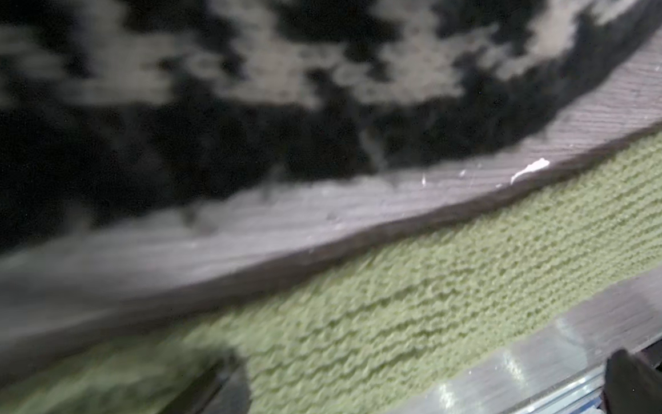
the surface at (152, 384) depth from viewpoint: 4.2 in
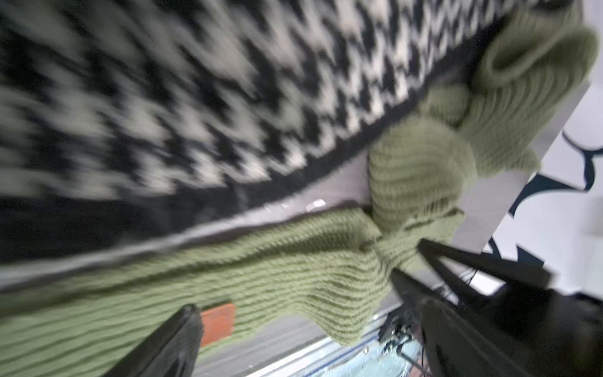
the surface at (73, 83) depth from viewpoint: 2.9 in
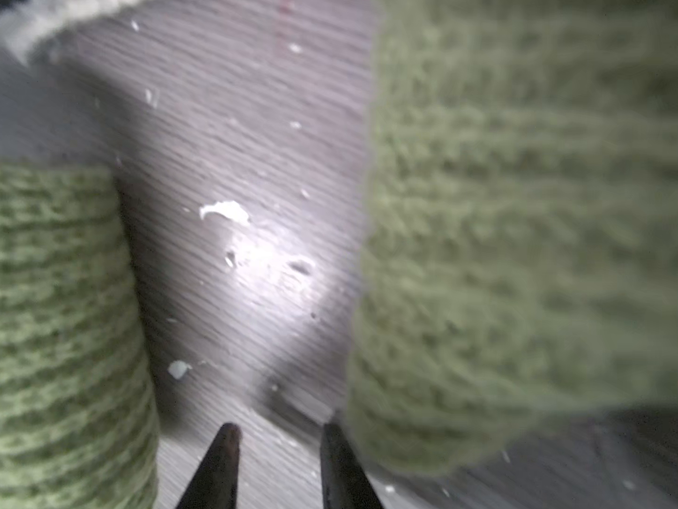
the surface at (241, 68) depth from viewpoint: 2.9 in
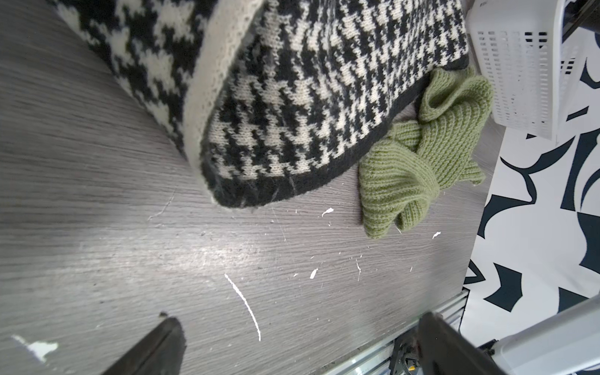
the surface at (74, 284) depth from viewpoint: 4.9 in
